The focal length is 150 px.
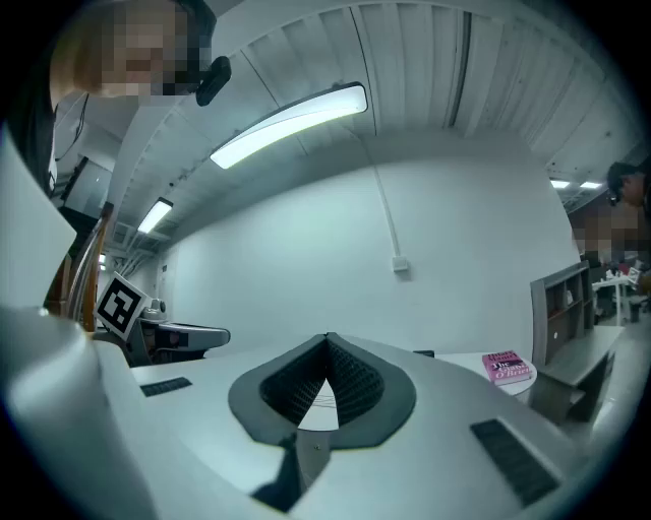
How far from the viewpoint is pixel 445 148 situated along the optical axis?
97.1 centimetres

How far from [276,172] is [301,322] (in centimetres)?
149.6

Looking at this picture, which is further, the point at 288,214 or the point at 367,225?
the point at 288,214

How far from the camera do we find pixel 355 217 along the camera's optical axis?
1096 mm

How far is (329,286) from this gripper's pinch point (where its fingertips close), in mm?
956

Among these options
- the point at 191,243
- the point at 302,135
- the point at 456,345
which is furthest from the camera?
the point at 191,243

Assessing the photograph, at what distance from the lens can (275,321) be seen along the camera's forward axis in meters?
1.121

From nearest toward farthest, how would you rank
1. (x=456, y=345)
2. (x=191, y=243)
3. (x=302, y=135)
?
1. (x=456, y=345)
2. (x=302, y=135)
3. (x=191, y=243)

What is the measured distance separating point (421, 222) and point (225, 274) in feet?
5.870

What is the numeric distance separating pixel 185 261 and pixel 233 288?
47.79 inches

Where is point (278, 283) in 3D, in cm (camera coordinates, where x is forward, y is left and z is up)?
(117.9, 38.3, -19.6)

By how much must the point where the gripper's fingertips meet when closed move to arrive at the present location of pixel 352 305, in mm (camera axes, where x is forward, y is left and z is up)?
(871, -177, -250)

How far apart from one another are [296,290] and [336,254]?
1.313ft

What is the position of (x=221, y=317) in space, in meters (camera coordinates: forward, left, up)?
(1.312, 1.056, -0.585)

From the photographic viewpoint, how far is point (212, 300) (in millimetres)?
1399

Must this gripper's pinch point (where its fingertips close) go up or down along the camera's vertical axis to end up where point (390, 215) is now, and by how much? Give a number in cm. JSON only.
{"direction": "up", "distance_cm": 36.1}

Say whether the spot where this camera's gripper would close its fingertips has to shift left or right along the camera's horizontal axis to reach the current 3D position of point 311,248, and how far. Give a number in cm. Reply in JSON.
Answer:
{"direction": "left", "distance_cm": 10.5}

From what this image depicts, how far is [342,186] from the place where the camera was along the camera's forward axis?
1.187m

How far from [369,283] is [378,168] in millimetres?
939

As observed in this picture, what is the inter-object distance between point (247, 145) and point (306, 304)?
122.3cm

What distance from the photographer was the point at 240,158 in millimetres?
968

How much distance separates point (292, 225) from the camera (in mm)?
1250

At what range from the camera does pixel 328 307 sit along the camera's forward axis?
3.357ft

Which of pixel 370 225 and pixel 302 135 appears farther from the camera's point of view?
pixel 302 135

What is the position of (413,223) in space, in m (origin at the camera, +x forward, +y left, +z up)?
(0.957, -0.595, 0.242)

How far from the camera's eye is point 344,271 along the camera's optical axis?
3.413 ft
